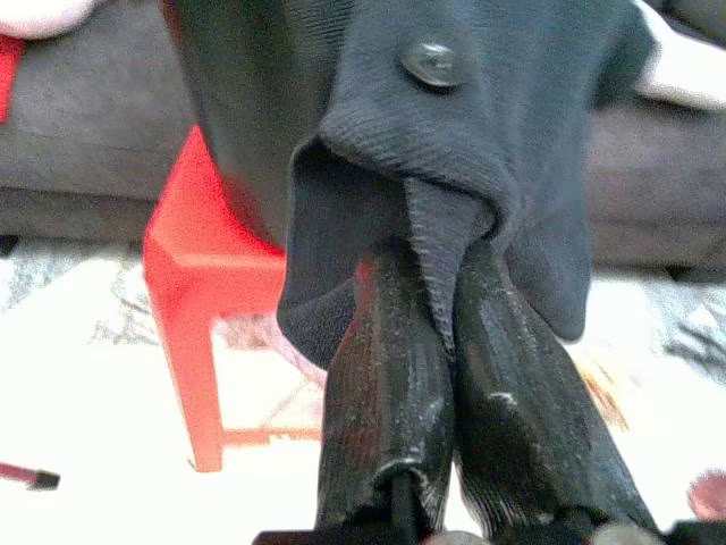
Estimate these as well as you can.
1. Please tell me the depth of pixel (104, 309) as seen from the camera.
about 853 mm
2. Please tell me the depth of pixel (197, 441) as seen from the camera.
about 604 mm
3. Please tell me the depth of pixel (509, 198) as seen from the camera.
about 77 mm
